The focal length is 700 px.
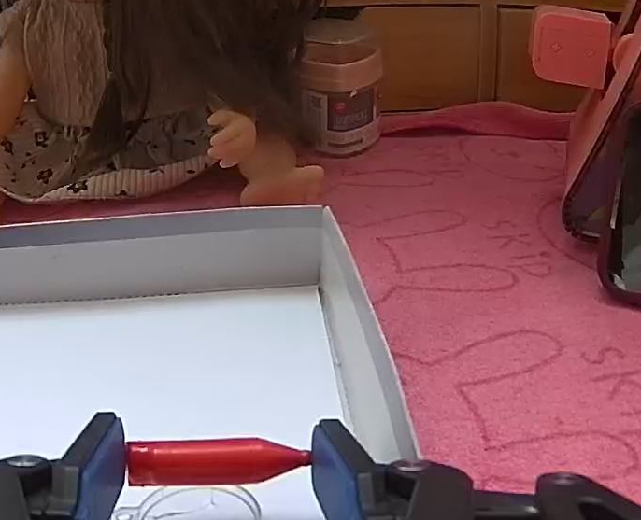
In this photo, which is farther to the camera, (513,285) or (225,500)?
(513,285)

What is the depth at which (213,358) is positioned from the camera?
235 mm

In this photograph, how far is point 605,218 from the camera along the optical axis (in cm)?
26.8

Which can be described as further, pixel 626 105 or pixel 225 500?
pixel 626 105

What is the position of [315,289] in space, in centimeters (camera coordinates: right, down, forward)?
(-0.2, 1.2, 27.1)

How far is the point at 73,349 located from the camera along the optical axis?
0.237m

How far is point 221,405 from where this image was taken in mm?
214

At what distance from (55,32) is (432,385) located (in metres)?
0.263

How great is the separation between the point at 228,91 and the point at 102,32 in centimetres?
7.5

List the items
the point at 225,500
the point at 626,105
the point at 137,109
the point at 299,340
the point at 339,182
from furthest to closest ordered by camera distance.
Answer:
the point at 339,182
the point at 137,109
the point at 626,105
the point at 299,340
the point at 225,500

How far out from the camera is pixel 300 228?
0.872ft

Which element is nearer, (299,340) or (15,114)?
(299,340)

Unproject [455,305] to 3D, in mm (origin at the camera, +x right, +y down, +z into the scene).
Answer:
(53, 18, 268)

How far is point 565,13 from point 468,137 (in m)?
0.133

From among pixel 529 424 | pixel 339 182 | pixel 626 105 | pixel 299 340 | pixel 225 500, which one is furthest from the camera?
pixel 339 182

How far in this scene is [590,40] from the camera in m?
0.302

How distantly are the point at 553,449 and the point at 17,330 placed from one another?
0.195 meters

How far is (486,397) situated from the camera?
222mm

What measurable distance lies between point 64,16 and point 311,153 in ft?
0.517

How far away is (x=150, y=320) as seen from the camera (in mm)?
253

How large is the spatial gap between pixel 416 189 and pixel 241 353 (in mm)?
165

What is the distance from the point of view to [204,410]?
0.213 m

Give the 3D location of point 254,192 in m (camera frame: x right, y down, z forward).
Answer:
(-0.032, -0.033, 0.337)
